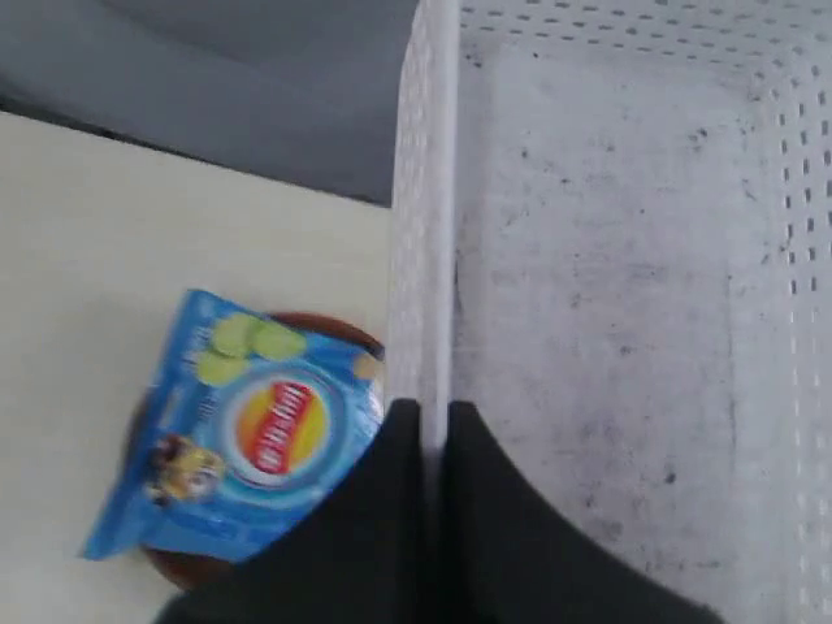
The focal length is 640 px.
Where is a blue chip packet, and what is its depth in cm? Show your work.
Position in the image: (264, 412)
Opposite edges: (204, 554), (294, 331)
Size in the image = sqrt((294 - 204)**2 + (554 - 331)**2) = 240 px
True size ~ 10.6 cm
Distance = focal length * true size / size in the image = 640 * 10.6 / 240 = 28.3 cm
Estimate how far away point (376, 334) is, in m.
0.372
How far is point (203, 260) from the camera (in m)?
0.366
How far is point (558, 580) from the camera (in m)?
0.062
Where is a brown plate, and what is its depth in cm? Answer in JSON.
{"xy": [186, 571], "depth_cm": 29.6}
